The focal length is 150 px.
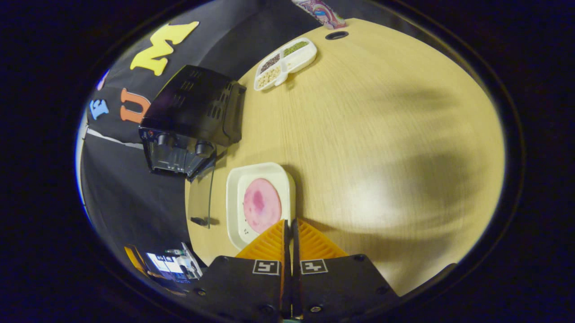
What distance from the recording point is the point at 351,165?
0.439 feet

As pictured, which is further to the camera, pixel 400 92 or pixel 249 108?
pixel 249 108

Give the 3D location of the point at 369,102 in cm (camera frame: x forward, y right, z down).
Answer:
(12.8, 8.8, -7.7)

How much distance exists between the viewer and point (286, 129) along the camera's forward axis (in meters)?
0.204

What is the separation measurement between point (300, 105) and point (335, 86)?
2.38 inches

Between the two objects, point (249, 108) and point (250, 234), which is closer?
point (250, 234)

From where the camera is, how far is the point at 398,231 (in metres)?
0.088

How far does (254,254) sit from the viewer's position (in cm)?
7.9

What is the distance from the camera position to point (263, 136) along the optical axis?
23.8cm

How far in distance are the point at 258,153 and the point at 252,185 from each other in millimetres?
67

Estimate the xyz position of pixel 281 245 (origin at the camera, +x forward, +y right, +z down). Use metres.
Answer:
(0.093, -0.006, 0.069)

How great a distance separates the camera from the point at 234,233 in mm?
206

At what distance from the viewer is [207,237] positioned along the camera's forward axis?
374mm

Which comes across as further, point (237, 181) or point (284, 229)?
point (237, 181)

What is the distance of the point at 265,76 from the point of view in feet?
0.850

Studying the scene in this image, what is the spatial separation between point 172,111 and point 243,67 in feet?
1.415

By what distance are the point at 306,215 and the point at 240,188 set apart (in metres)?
0.125

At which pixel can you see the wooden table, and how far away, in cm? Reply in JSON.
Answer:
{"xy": [382, 134], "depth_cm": 11.7}
